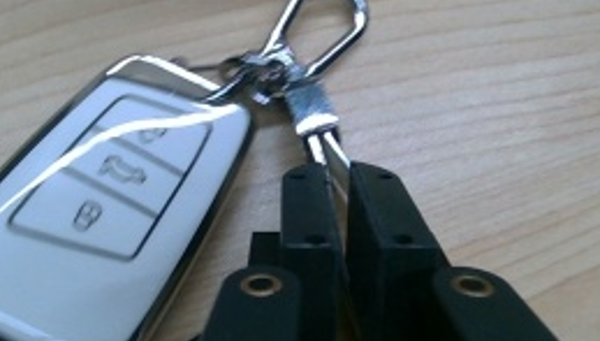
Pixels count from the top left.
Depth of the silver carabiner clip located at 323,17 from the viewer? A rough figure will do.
0.15m.
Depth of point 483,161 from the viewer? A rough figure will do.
0.13m.
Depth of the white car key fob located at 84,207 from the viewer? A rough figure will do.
0.10m.
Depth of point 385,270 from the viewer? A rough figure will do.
0.08m.
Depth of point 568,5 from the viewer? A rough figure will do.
0.16m.
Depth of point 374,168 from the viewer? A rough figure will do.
0.10m.
